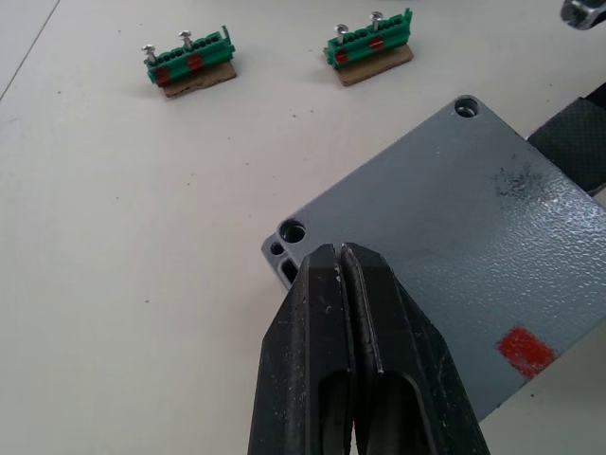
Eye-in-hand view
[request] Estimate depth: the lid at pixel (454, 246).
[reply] Maybe 102 mm.
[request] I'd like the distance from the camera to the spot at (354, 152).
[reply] I'd estimate 181 mm.
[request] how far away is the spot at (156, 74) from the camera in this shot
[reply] About 193 mm from the camera.
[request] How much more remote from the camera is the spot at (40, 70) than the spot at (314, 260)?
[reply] About 125 mm further away.
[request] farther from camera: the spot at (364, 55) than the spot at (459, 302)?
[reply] Yes.
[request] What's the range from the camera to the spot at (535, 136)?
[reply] It's 109 mm away.
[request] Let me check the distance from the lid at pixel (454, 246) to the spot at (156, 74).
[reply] Around 172 mm.
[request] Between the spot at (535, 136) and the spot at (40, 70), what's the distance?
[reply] Somewhere around 254 mm.
